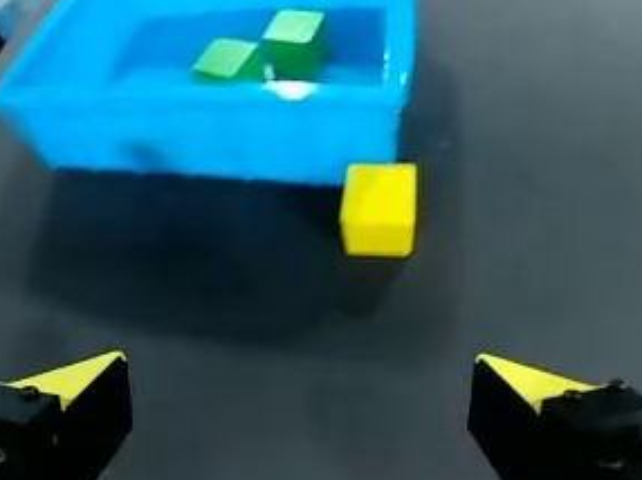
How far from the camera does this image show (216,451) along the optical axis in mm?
189

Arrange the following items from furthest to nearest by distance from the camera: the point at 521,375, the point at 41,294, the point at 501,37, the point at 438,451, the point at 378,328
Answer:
the point at 501,37, the point at 41,294, the point at 378,328, the point at 438,451, the point at 521,375

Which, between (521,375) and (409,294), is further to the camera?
(409,294)

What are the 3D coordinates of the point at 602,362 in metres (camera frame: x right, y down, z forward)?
(0.128, 0.059, 0.183)

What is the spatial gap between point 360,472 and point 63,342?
162mm

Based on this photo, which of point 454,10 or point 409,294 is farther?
point 454,10

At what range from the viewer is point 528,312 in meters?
0.200

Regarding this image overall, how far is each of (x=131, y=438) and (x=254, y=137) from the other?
0.504ft

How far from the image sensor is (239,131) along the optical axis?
0.210 meters

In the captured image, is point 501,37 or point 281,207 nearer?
point 281,207

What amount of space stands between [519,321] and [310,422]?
0.102m

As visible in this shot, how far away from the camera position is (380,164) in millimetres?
213

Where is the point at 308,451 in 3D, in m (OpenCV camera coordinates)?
(-0.004, 0.090, 0.186)

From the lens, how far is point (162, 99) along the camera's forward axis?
191 mm

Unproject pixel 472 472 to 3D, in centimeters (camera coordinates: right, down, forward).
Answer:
(6.3, 9.7, 17.2)

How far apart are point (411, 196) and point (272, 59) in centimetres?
13.1

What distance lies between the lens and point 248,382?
203 mm

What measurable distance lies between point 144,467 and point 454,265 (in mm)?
171

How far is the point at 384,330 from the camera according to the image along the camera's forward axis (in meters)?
0.206

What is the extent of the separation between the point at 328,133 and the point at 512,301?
0.372 feet

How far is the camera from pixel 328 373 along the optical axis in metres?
0.201

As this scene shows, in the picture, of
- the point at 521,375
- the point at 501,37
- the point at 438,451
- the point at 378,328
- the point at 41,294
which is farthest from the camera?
the point at 501,37

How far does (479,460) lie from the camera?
6.84 inches
